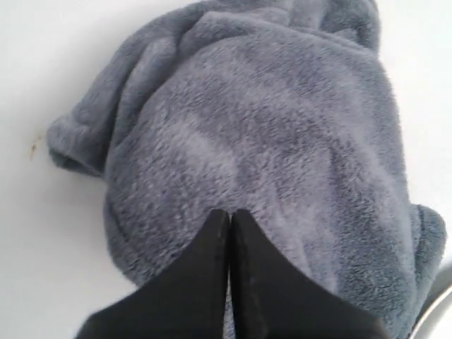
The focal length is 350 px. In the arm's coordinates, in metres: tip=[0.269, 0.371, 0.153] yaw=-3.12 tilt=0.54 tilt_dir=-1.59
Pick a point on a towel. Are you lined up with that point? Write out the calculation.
Towel: at (255, 105)
Going straight down, the gripper lands at: (217, 234)
Gap right in the image ≈ 0.018 m
Gap up in the image ≈ 0.075 m
Image right, in the arm's axes = (cos(yaw), sin(yaw)) = (cos(-3.12), sin(-3.12)) = (-1.000, -0.022)
Image up, in the arm's axes = (-sin(yaw), cos(yaw)) = (0.022, -1.000)
Move = gap right · image right + gap up · image up = 0.018 · (-1.000, -0.022) + 0.075 · (0.022, -1.000) = (-0.016, -0.075) m
Goal = tip + move = (0.269, 0.371) + (-0.016, -0.075) = (0.253, 0.296) m
Distance to move = √((-0.016)² + (-0.075)²) = 0.077 m
Lined up (within 0.02 m)? 0.077 ≥ 0.02, so no
